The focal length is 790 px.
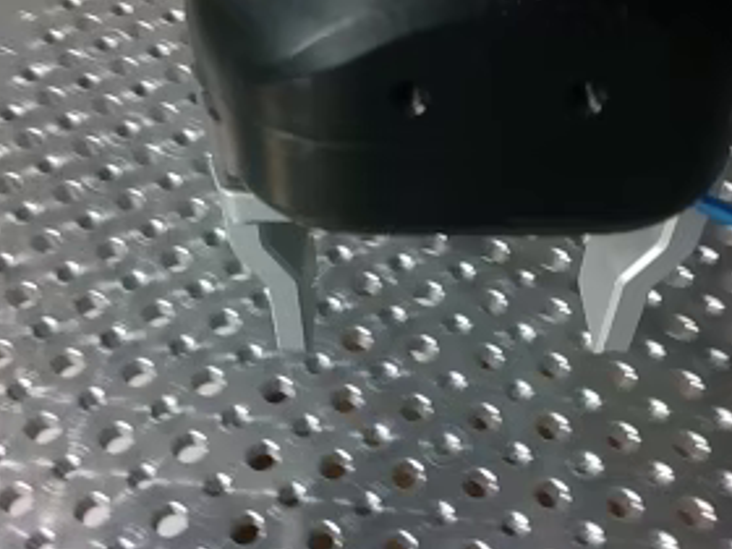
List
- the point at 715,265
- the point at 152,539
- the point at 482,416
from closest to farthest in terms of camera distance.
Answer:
the point at 152,539, the point at 482,416, the point at 715,265

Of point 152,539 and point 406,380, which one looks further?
point 406,380

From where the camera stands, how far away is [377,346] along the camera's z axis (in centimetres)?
23.8

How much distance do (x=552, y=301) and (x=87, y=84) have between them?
18.3cm

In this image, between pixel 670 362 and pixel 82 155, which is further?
pixel 82 155

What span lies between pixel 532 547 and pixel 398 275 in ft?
0.298

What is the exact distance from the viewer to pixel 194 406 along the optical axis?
22.5cm

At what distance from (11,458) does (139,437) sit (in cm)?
3.3

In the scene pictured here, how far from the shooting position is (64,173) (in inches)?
10.54

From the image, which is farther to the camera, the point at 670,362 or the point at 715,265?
the point at 715,265

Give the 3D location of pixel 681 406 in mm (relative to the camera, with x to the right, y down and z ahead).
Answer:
(94, 39, 232)

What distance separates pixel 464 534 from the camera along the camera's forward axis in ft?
0.686

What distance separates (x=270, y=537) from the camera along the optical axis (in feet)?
0.678

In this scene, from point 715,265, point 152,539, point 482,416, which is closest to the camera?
point 152,539

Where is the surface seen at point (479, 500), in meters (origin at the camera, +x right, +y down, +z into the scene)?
(0.031, 0.062, 0.214)

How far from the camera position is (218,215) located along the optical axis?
0.858 ft

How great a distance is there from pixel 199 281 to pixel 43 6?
141mm

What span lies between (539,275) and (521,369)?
35 millimetres

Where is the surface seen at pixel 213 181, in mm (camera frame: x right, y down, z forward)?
(-51, -31, 269)

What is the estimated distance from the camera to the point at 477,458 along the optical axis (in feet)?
0.725

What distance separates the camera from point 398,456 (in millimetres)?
220

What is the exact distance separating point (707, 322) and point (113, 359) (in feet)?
0.597

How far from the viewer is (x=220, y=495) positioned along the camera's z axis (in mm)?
212
